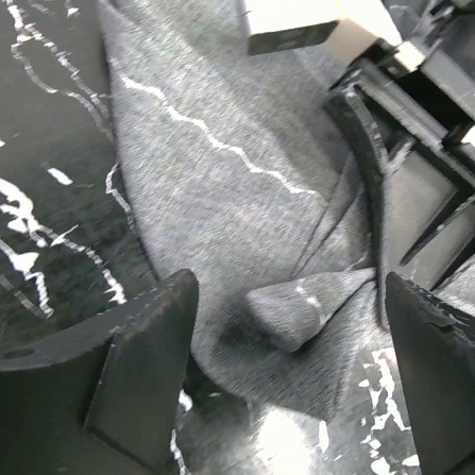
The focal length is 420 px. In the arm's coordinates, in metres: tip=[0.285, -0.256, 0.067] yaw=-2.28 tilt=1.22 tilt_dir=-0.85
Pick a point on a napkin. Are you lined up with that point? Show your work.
Napkin: at (224, 174)
Where the gripper would land, going straight down: (255, 304)
Gap right in the picture ≈ -0.020 m
Gap up in the picture ≈ 0.060 m
Picture right, in the arm's axes = (cos(yaw), sin(yaw)) = (cos(-2.28), sin(-2.28)) = (-0.651, -0.759)
Picture up, in the arm's axes = (-sin(yaw), cos(yaw)) = (0.759, -0.651)
Move = gap right × picture right + gap up × picture up = -0.020 × (-0.651, -0.759) + 0.060 × (0.759, -0.651) = (0.059, -0.024) m
Target = tip + move = (0.285, -0.256) + (0.059, -0.024) = (0.344, -0.280) m
Length of the move = √(0.059² + (-0.024)²) = 0.064 m
Lined up (within 0.02 m)? 0.064 ≥ 0.02, so no
